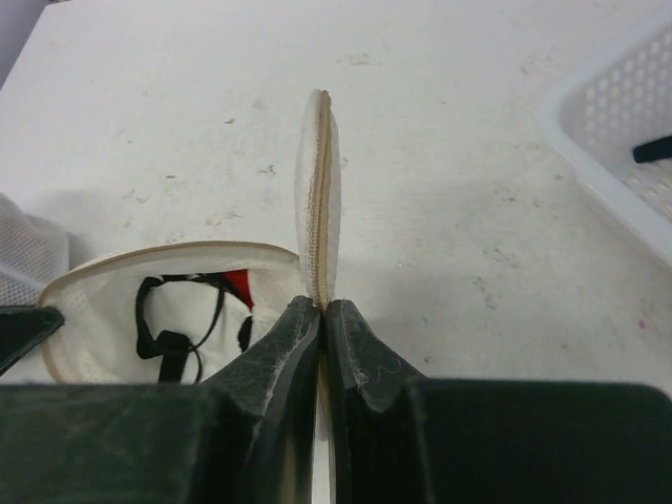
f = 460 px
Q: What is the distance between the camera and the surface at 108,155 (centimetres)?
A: 56.1 centimetres
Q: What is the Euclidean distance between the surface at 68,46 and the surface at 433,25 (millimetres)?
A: 564 millimetres
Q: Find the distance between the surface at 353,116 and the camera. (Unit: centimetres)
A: 47.0 centimetres
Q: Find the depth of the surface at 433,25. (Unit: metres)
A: 0.490 metres
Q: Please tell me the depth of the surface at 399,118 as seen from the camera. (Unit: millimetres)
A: 453 millimetres
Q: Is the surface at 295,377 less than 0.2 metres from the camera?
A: yes
